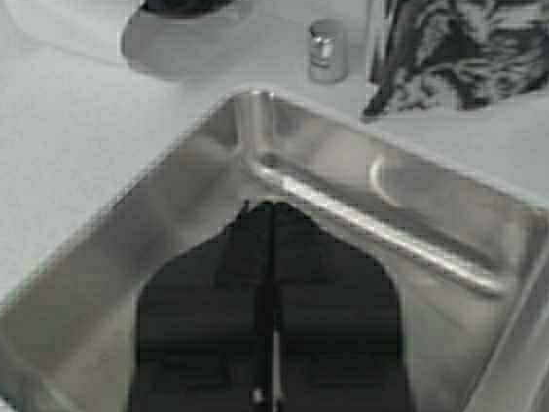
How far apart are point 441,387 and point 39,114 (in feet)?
1.508

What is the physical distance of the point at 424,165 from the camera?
533 mm

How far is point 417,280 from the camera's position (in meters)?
0.584

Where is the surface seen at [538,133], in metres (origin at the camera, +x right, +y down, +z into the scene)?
(0.234, -0.064, 0.544)

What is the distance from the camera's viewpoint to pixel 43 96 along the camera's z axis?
2.107 feet

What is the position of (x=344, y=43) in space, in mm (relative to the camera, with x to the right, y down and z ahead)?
(67, -158, 599)

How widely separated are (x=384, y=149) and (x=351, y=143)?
3.2cm

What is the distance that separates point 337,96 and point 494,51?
254mm

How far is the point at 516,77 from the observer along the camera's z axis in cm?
36.3

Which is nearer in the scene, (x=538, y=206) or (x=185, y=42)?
(x=538, y=206)

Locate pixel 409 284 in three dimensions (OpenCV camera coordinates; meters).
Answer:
(0.127, 0.075, 0.591)

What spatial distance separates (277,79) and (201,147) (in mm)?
105

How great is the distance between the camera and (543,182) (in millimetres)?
520

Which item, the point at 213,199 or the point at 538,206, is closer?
the point at 538,206

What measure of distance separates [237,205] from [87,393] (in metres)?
0.237

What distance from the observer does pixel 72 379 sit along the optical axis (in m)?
0.582

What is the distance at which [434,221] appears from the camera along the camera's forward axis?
548mm

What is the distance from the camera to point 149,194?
0.590m

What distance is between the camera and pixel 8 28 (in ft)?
2.360

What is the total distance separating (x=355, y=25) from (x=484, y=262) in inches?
9.74
